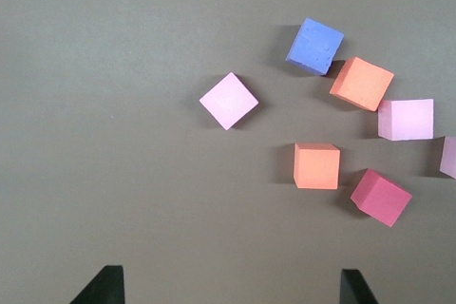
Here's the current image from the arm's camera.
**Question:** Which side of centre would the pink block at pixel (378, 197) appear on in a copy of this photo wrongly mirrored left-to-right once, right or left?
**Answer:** left

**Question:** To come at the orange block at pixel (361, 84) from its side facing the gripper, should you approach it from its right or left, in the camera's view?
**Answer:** left

